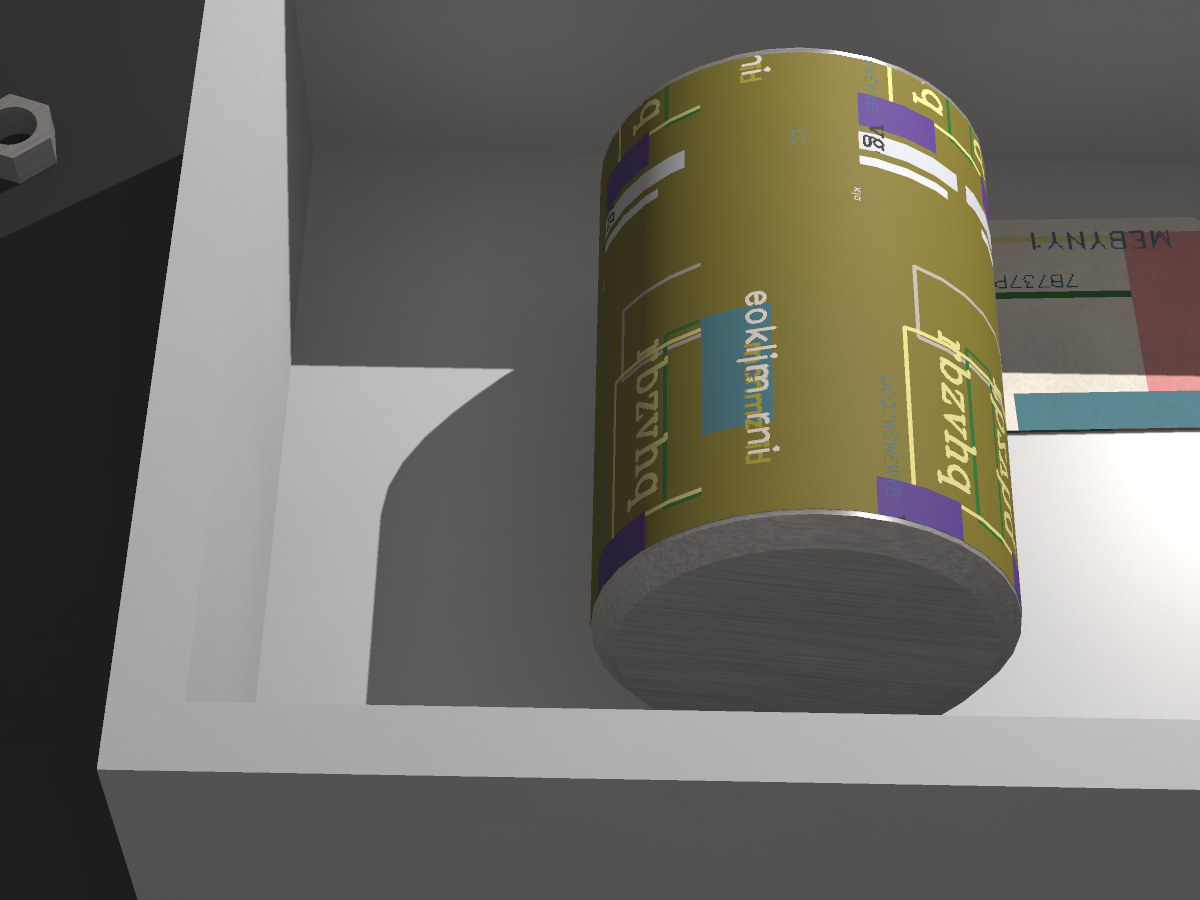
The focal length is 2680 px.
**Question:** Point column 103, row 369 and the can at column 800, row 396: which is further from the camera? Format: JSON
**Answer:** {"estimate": "point column 103, row 369"}

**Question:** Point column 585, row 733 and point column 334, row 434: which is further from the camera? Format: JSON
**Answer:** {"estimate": "point column 334, row 434"}

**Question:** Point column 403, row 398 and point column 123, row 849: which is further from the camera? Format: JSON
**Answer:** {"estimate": "point column 403, row 398"}

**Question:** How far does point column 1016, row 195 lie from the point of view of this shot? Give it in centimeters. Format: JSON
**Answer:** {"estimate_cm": 56.7}

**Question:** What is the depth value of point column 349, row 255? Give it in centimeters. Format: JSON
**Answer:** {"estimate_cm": 55.6}

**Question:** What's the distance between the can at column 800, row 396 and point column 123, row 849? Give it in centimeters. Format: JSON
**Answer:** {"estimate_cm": 13.2}

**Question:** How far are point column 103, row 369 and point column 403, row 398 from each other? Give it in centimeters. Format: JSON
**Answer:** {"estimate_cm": 6.2}

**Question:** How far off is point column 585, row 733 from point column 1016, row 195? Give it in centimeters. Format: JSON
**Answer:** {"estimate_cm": 20.5}

